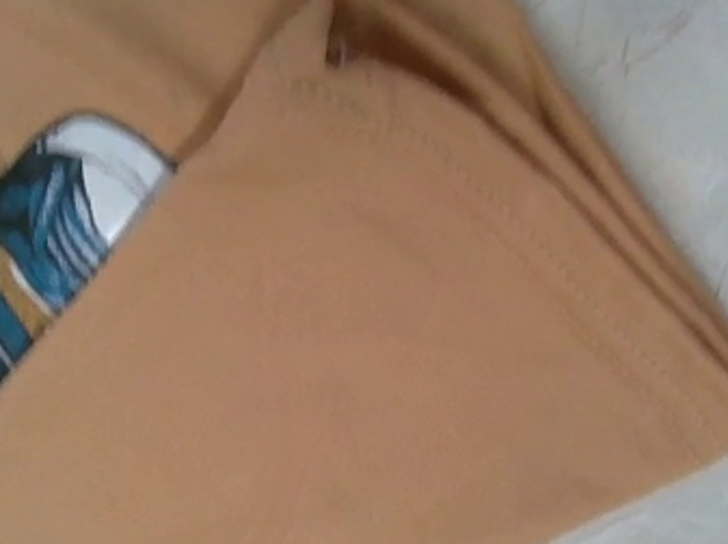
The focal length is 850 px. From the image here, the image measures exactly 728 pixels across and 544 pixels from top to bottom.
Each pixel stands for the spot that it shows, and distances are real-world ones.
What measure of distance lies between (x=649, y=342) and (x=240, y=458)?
0.337ft

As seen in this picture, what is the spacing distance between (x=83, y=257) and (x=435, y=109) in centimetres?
9.2

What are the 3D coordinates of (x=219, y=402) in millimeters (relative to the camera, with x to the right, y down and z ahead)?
(-35, 32, 208)

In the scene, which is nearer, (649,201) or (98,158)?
(649,201)

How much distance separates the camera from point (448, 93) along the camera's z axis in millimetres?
169

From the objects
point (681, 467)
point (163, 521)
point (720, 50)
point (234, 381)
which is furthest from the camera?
point (163, 521)

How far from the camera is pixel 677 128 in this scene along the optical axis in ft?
0.527

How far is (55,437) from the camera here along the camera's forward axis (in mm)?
224

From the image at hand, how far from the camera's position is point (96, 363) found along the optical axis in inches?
8.37

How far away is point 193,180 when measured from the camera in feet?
0.621

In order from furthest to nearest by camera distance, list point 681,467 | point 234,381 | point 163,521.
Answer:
1. point 163,521
2. point 234,381
3. point 681,467

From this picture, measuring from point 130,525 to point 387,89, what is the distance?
138mm

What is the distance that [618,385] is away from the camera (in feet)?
0.591

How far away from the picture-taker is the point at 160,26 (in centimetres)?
17.9

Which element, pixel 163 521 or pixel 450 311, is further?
pixel 163 521

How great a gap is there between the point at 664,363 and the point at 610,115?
53 millimetres

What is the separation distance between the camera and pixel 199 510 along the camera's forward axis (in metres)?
0.221

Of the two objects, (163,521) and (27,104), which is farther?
(163,521)

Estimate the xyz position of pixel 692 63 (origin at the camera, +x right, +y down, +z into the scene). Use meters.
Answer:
(0.060, -0.038, 0.156)

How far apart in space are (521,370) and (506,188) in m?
0.041

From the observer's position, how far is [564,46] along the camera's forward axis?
0.527ft

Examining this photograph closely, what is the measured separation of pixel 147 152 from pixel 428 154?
0.063 metres

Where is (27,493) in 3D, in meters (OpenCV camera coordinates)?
(-0.094, 0.062, 0.234)
